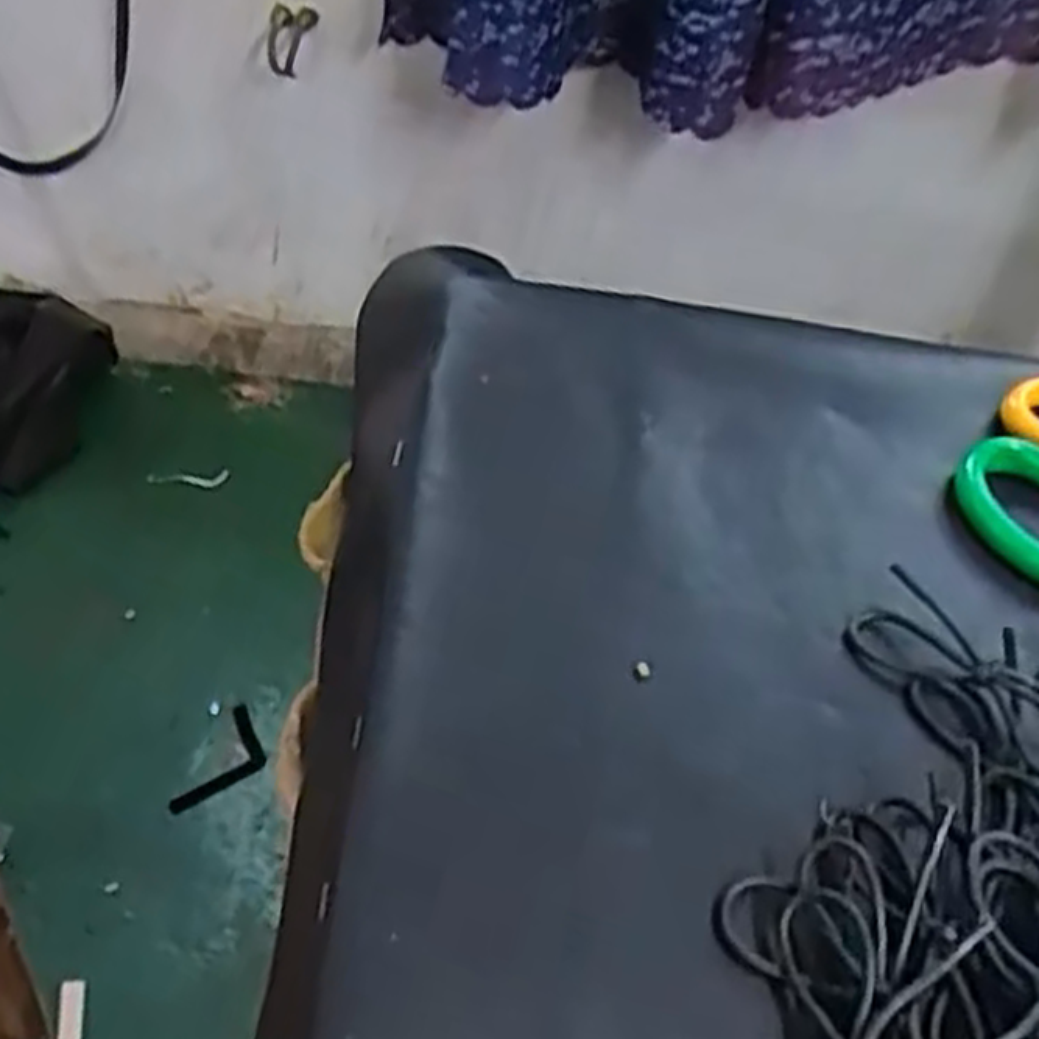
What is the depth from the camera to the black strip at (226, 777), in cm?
112.6
